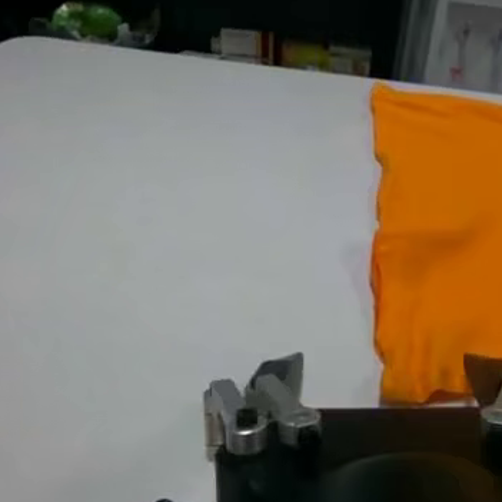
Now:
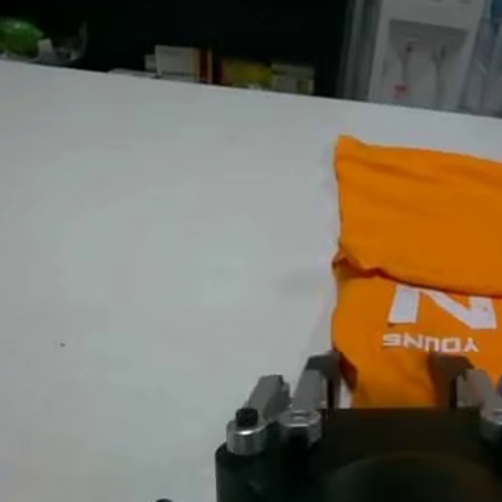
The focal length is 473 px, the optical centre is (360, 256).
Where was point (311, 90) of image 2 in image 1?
[367, 73]
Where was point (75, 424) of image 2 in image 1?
[200, 329]
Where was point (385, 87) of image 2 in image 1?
[441, 70]
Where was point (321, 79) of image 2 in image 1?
[377, 61]
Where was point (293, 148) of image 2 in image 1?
[359, 125]
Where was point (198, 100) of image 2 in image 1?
[272, 81]
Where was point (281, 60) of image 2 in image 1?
[338, 42]
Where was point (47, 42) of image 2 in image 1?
[125, 26]
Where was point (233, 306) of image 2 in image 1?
[313, 253]
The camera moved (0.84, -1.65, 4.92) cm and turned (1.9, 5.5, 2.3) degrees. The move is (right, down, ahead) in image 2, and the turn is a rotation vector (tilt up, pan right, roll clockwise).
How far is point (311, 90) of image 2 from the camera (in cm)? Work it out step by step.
Match in image 1: (367, 73)
Lens distortion: small
Corrected for the turn = (367, 73) rotated by (-1.9, -5.5, -2.3) degrees = (315, 91)
Parallax in x = 315 − 311 = 4 px, too small to triangulate
Depth by eye ≈ 161.1 cm
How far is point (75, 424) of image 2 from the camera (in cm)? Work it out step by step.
Match in image 1: (200, 329)
Lens distortion: small
Corrected for the turn = (200, 329) rotated by (-1.9, -5.5, -2.3) degrees = (150, 356)
Parallax in x = 150 − 75 = 75 px
Pixels from centre = 150 − 360 = -210 px
Depth = (focal length × move right − pixels from centre × move ahead) ÷ parallax = (473 × 0.84 − (-210) × 4.92) ÷ 75 = (397.32 − (-1033.2)) ÷ 75 = 1430.52 ÷ 75 = 19.1 cm
